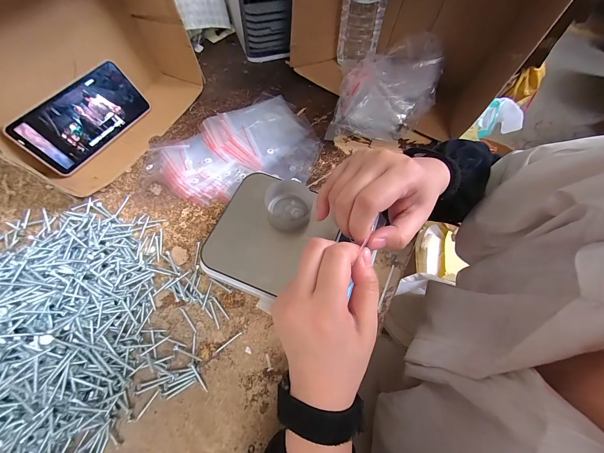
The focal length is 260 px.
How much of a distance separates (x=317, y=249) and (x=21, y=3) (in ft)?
1.46

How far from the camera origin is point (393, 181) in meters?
0.18

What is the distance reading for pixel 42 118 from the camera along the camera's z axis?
0.33m

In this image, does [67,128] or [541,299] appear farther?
[67,128]

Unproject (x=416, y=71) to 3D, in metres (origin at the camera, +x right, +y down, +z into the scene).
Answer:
(0.185, -0.250, 0.416)

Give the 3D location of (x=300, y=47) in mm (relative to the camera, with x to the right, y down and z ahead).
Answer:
(-2, -311, 449)

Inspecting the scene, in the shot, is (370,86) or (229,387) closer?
(229,387)

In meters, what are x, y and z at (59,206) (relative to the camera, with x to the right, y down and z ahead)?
(-0.324, -0.027, 0.345)

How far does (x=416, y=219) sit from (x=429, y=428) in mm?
194

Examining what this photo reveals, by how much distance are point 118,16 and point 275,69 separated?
24.5 cm

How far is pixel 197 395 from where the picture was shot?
0.859ft

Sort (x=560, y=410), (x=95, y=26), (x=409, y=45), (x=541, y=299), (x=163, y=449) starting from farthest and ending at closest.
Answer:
(x=409, y=45) → (x=95, y=26) → (x=163, y=449) → (x=541, y=299) → (x=560, y=410)

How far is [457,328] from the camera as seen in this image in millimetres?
264

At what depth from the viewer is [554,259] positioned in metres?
0.23

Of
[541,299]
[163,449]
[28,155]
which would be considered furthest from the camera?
[28,155]

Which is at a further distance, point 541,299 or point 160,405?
point 160,405

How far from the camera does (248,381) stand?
269mm

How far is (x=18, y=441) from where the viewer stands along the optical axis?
21.9 cm

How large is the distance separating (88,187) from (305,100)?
14.14 inches

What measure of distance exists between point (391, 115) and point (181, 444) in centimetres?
49.5

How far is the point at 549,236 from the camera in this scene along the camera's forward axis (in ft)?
0.80

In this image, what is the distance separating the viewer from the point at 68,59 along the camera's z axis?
1.126ft

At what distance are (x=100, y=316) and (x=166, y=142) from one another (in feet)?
0.84
